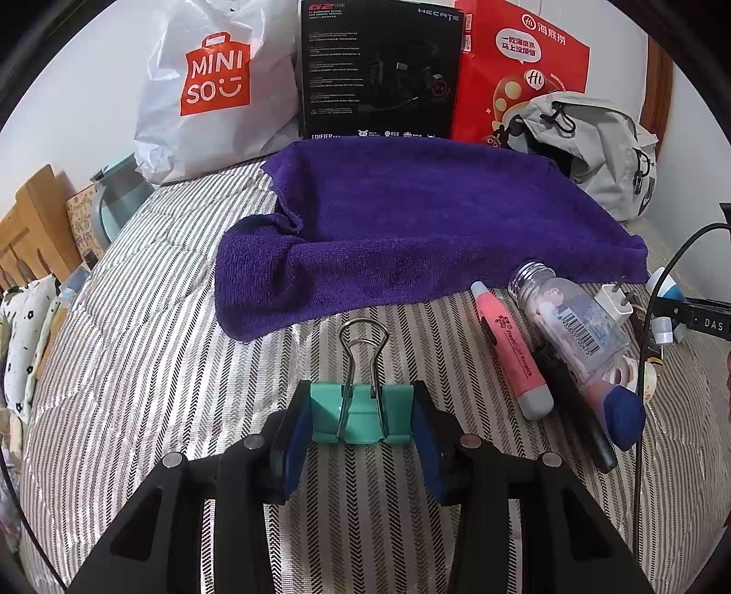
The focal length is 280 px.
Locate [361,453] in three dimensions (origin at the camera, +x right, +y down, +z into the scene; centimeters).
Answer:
(0.0, 5.8, 11.0)

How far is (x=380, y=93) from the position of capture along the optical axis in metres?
0.287

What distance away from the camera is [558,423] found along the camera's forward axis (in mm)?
112

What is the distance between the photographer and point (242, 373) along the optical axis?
133 millimetres

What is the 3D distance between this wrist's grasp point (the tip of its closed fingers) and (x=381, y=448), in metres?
0.030

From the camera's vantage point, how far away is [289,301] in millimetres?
143

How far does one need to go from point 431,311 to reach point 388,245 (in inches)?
1.86

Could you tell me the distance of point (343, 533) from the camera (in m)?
0.087

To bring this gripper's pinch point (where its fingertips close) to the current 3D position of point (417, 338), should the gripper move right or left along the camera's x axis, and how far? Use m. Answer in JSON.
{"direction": "right", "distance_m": 0.030}

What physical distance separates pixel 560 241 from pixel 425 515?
0.180 m

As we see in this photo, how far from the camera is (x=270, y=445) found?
72mm

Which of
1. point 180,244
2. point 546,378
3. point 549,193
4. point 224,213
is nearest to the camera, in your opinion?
point 546,378

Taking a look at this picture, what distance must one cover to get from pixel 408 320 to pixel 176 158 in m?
0.353

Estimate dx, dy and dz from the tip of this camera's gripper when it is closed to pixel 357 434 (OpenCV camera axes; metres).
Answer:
(-0.001, 0.013, -0.023)

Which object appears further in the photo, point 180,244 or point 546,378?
point 180,244

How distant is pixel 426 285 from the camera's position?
0.502 ft

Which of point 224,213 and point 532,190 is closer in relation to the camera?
point 224,213

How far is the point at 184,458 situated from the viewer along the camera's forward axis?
0.199 feet

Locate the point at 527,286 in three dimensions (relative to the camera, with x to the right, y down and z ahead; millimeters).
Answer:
(98, -18, 143)

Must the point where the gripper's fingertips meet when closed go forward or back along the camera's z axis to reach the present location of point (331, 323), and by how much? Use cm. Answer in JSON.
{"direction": "forward", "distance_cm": 2.2}

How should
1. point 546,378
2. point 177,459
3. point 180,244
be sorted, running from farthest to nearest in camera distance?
point 180,244 → point 546,378 → point 177,459

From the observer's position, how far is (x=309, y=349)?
5.62 inches

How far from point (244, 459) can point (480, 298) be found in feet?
0.482

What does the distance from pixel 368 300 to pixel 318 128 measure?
31.1cm

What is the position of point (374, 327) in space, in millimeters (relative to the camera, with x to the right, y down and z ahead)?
(7, 5, 152)

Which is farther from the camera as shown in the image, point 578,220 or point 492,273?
point 578,220
